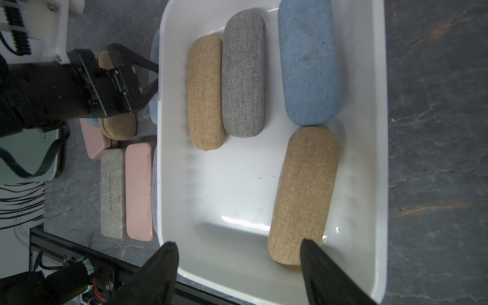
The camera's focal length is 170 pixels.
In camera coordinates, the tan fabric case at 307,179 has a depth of 7.6 inches.
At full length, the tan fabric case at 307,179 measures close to 6.2 inches.
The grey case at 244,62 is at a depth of 8.7 inches.
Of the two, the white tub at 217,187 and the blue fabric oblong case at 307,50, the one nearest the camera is the blue fabric oblong case.
